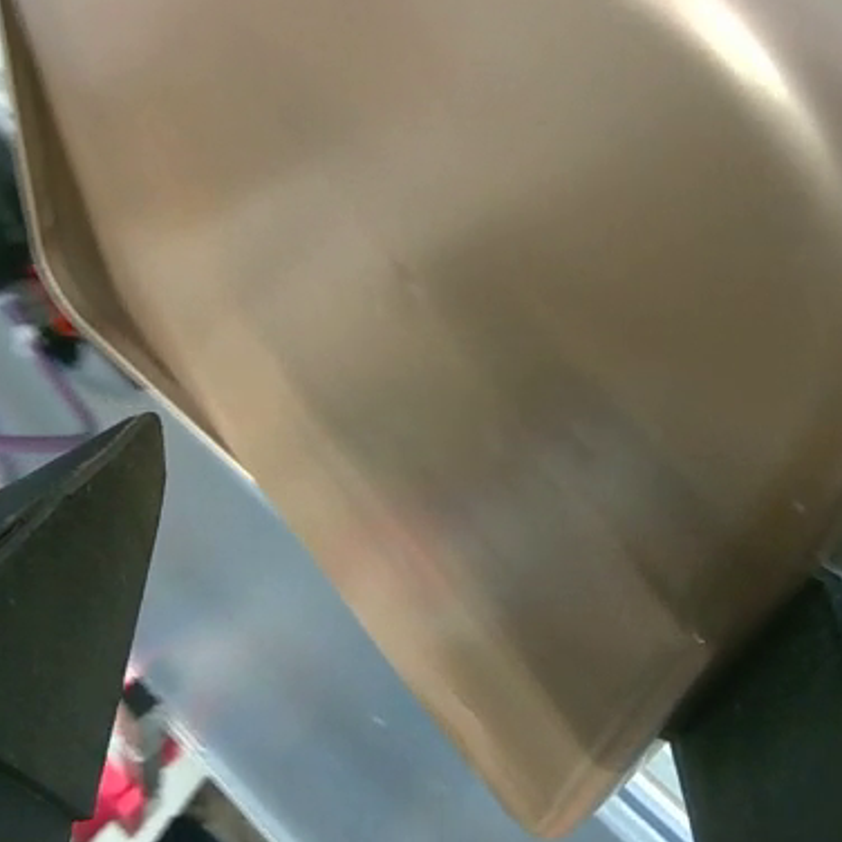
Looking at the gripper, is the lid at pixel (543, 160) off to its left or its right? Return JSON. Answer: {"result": "right"}
